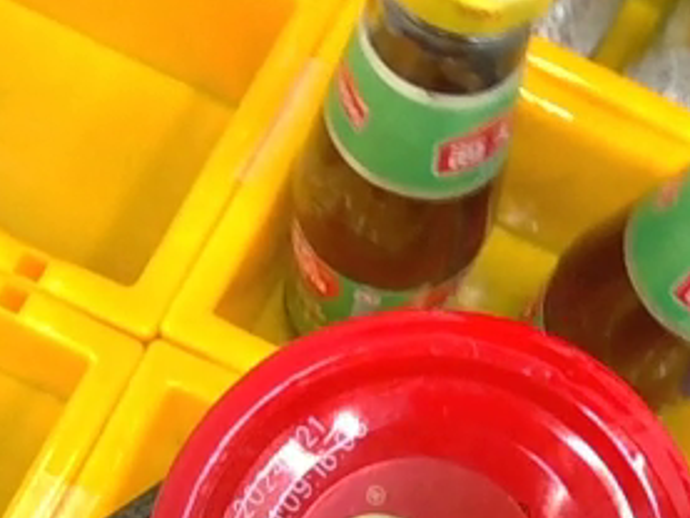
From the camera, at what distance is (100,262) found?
335 millimetres

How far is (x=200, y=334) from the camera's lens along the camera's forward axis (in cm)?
24.9

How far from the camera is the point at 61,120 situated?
353 millimetres

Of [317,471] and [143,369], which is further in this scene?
[143,369]

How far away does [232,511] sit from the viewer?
0.106 metres

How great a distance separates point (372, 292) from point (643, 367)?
72 millimetres

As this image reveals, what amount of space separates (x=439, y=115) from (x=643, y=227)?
5.2cm

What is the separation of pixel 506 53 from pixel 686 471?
9.2 cm

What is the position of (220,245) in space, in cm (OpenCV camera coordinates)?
(-3.2, -0.3, 26.0)

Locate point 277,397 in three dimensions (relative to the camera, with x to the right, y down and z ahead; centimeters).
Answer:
(-0.7, 1.6, 10.9)

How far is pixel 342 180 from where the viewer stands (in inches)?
8.72

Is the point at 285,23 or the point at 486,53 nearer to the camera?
the point at 486,53

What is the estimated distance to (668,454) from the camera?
4.20 inches

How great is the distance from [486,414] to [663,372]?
0.429 feet

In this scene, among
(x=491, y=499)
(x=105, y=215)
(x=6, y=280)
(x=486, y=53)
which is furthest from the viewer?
(x=105, y=215)

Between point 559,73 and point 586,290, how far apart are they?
85 millimetres

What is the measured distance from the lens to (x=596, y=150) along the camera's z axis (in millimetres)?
290

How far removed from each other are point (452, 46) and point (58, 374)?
15.7 centimetres

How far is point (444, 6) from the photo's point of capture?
163mm

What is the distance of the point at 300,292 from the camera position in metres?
0.288

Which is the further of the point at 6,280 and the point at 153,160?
the point at 153,160

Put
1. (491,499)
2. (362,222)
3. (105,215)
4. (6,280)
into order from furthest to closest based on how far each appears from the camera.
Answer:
(105,215) → (6,280) → (362,222) → (491,499)

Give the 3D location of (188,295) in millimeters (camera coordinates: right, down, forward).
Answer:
(-40, 10, 254)
